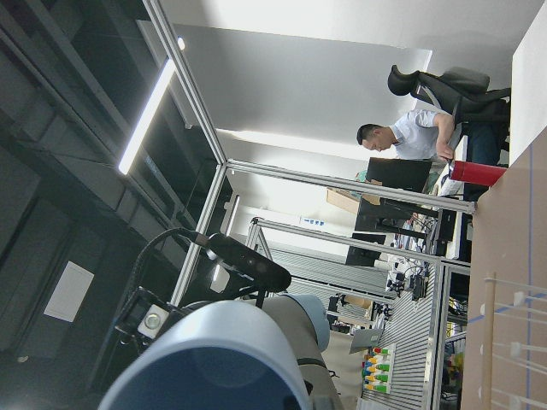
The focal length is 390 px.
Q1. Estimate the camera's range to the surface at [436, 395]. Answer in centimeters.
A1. 151.6

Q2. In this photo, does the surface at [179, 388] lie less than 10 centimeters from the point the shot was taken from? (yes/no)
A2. no

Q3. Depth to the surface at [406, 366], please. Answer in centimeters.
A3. 196.2

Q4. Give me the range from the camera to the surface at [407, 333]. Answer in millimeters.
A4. 2097

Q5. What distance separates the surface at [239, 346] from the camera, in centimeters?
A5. 15.1

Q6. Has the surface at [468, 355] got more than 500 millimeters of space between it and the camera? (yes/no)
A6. yes

